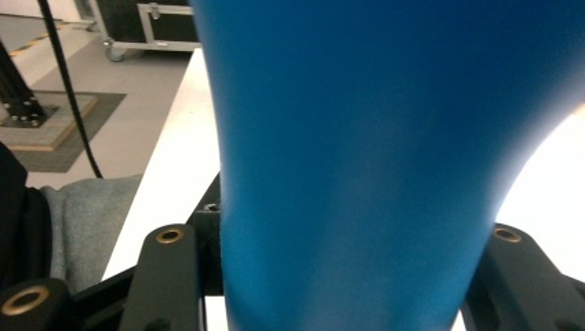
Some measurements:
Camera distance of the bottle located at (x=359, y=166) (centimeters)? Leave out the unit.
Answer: 4.6
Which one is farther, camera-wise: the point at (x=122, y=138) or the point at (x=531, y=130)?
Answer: point at (x=122, y=138)
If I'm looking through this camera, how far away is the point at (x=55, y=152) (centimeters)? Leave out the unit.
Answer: 117.2
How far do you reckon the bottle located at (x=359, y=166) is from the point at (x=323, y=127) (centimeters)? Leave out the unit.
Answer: 0.8
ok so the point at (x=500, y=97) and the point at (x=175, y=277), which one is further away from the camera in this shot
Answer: point at (x=175, y=277)
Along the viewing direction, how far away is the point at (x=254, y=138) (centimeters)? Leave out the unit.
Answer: 4.9
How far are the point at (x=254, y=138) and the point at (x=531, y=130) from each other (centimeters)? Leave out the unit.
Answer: 4.2
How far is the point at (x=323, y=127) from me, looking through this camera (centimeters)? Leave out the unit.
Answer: 4.3
